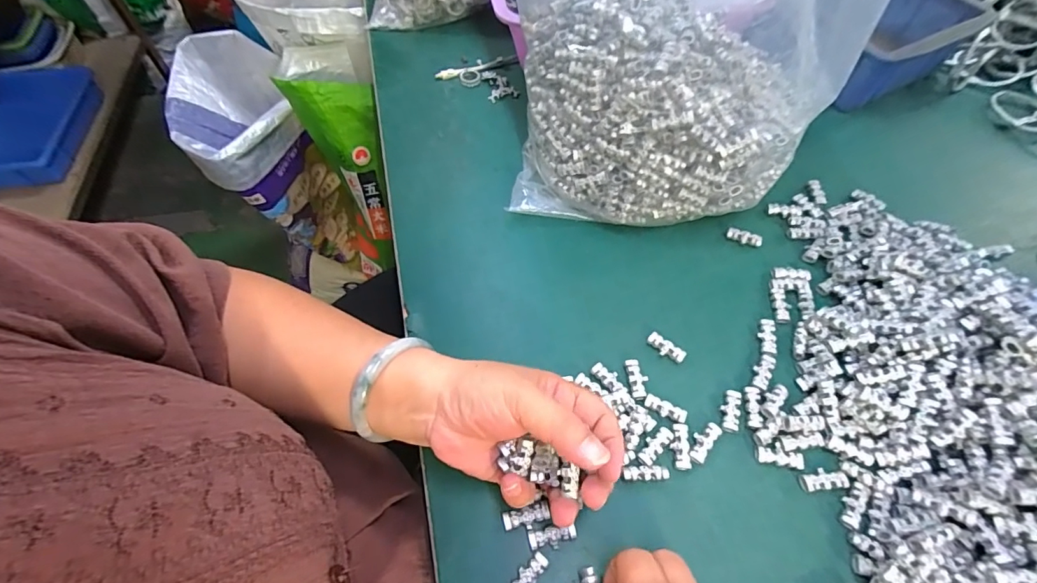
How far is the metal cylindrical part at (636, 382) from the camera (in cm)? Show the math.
Endpoints: (633, 359), (642, 399)
True span ≈ 3.1 cm
Span in pixels = √((642 − 633)² + (399 − 359)²) = 41 px
Focal length ≈ 460 px
Distance from the camera = focal length × true span / span in pixels = 460 × 3.1 / 41 = 34.8 cm
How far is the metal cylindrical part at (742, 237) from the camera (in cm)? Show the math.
Endpoints: (725, 233), (762, 242)
True span ≈ 3.5 cm
Span in pixels = √((762 − 725)² + (242 − 233)²) = 38 px
Distance from the camera = focal length × true span / span in pixels = 460 × 3.5 / 38 = 42.4 cm
